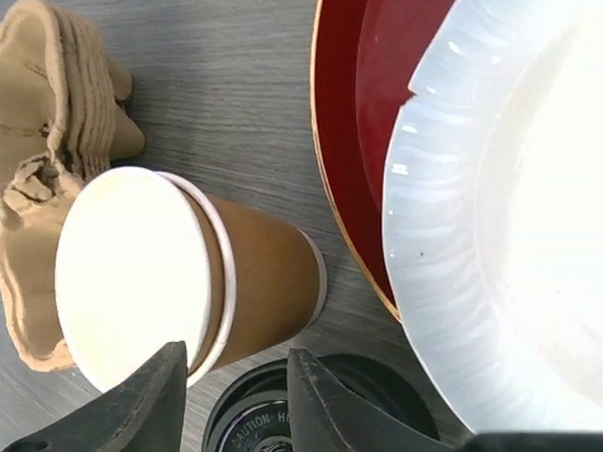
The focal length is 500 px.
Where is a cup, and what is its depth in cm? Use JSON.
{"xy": [164, 262], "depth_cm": 17.3}
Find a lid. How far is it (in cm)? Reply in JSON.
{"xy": [133, 269], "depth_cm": 18.5}
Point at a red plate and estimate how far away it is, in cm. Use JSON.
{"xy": [370, 42], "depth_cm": 22.4}
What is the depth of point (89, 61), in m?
0.275
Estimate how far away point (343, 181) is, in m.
0.219
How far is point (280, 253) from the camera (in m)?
0.203
